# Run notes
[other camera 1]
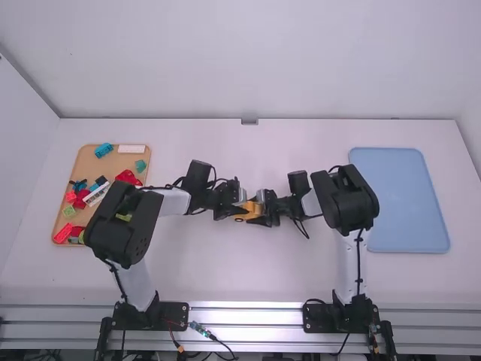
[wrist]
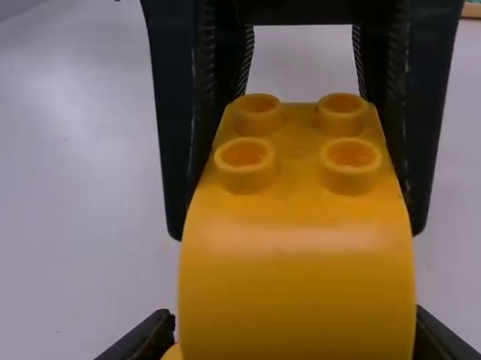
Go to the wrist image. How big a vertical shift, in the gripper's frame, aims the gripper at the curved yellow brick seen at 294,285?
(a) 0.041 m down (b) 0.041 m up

b

